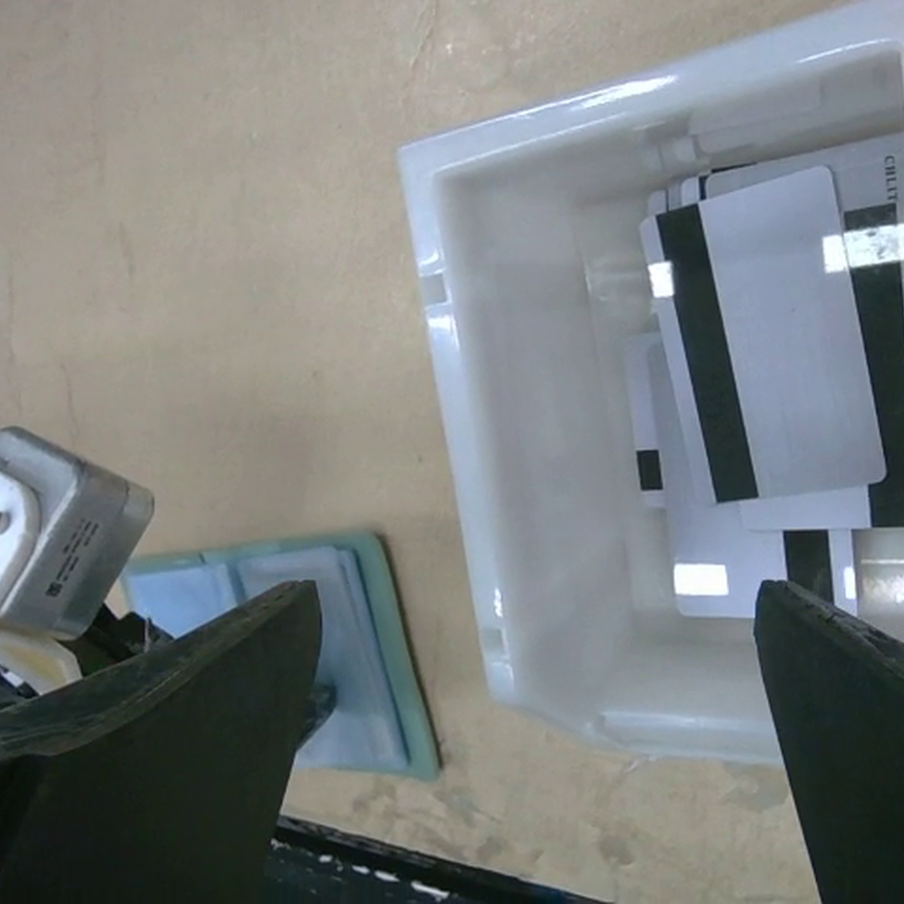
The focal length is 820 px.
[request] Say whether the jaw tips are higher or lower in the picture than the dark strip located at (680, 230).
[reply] Lower.
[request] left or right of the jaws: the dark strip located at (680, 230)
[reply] Right.
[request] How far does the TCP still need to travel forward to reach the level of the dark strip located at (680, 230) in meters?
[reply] Approximately 0.124 metres.
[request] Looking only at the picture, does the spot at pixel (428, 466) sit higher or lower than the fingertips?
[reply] Higher.
